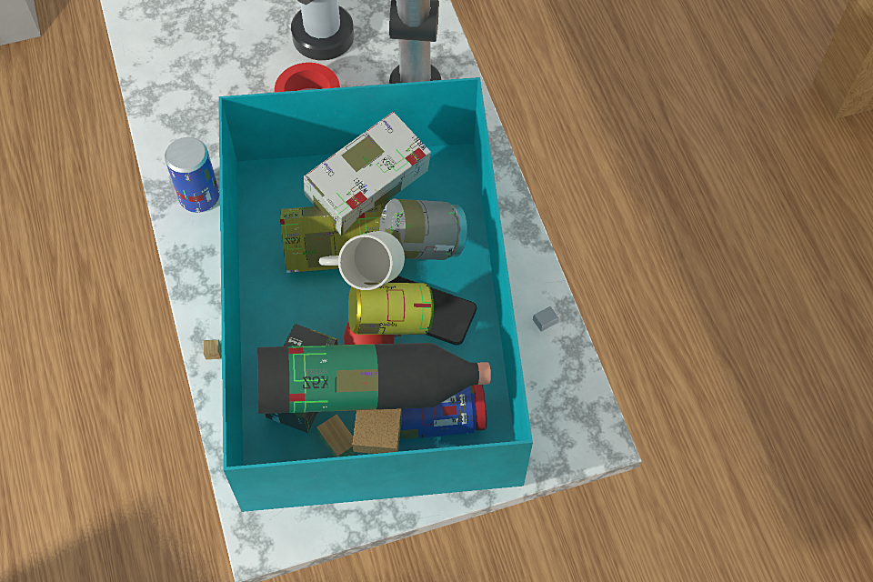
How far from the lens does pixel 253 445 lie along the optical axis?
1.72 meters

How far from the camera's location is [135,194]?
283.8cm

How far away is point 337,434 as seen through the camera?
1.69 m

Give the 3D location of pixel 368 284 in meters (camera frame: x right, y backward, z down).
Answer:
(-0.096, -1.676, -0.010)

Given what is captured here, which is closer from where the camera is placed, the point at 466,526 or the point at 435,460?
the point at 435,460

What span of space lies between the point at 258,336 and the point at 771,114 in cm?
168.3

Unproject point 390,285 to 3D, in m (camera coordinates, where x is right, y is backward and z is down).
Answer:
(-0.065, -1.682, -0.008)

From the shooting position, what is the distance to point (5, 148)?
2899mm

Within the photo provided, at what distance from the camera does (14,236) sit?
2.78 meters

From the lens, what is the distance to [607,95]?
2986mm

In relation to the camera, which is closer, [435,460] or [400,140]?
[435,460]

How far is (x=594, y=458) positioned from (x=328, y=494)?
0.39 meters

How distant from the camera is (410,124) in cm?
190.7

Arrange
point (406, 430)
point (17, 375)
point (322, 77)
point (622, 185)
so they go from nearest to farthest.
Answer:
point (406, 430), point (322, 77), point (17, 375), point (622, 185)

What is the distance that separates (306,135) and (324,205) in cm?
18.7

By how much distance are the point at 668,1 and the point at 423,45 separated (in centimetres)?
145.0

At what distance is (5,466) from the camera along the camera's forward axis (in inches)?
98.88
